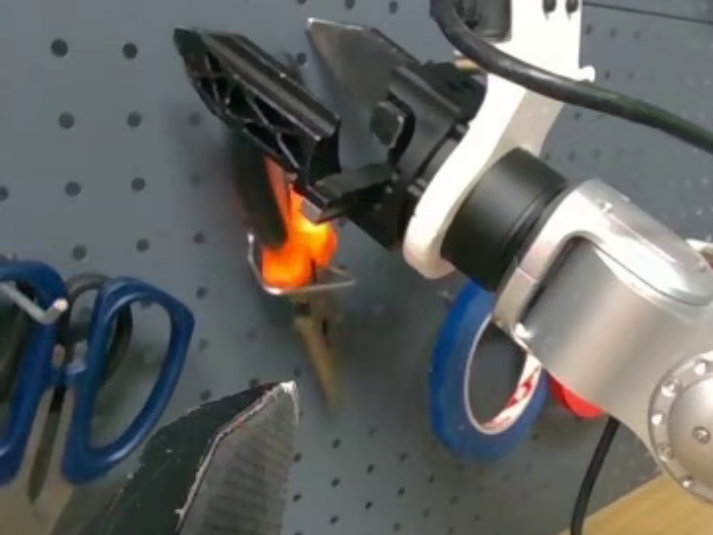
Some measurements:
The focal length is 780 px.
Depth reading at pixel (239, 498), in mm? Digits only. 84
How far is it from pixel (593, 303) over to pixel (550, 214), in mm? Digits only. 33
What is the Euclidean distance between pixel (662, 74) and pixel (239, 498), in mm? Digits only. 502
Between pixel (141, 415) and pixel (226, 356), how far is it, in mm? Digits only. 55
What's the camera depth reading for pixel (548, 281), in mm? Digits only. 253
How far off is pixel (141, 415) from whoever took this picture, in mm? Digits only. 314
